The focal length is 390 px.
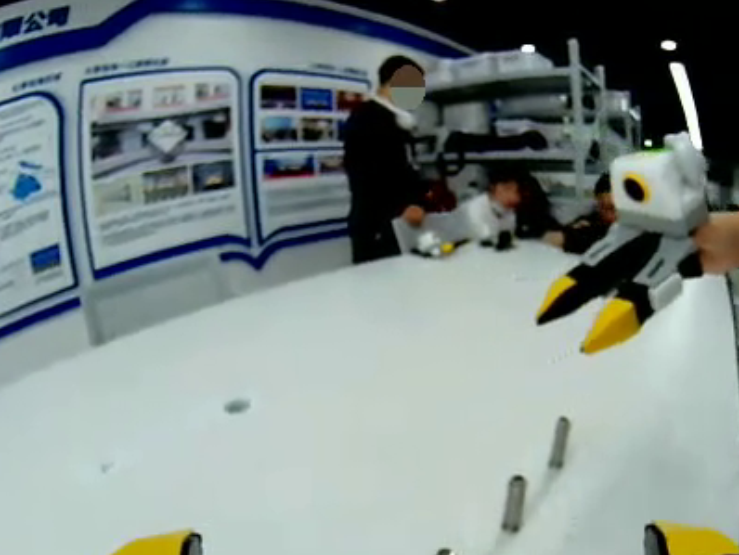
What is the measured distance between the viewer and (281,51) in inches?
86.54

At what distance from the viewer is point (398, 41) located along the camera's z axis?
2.796m

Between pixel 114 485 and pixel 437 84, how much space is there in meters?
2.984

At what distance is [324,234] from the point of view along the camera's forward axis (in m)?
2.639

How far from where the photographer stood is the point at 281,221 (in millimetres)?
2425

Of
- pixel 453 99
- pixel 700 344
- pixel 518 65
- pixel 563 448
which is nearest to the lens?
pixel 563 448

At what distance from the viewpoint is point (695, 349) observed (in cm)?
53.4

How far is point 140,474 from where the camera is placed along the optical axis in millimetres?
364

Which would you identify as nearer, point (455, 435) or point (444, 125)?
point (455, 435)

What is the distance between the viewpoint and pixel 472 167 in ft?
9.030

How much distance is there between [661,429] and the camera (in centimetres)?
34.7

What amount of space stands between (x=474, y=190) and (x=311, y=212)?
3.787 ft

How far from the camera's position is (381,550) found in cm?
25.9

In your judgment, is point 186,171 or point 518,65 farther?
point 518,65

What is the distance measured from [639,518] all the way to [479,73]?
2.854 metres

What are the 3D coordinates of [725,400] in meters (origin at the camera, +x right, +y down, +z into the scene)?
(0.509, 0.150, 0.373)

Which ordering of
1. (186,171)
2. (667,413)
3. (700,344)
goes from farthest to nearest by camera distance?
(186,171) > (700,344) > (667,413)

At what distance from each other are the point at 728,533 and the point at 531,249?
4.747ft

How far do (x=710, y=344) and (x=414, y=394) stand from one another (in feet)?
1.997

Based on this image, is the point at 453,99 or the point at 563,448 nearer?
the point at 563,448

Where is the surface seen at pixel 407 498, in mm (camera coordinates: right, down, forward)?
(31, 199, 316)

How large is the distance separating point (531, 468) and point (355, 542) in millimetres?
190

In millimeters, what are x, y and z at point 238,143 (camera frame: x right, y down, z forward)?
(-774, -806, 2148)
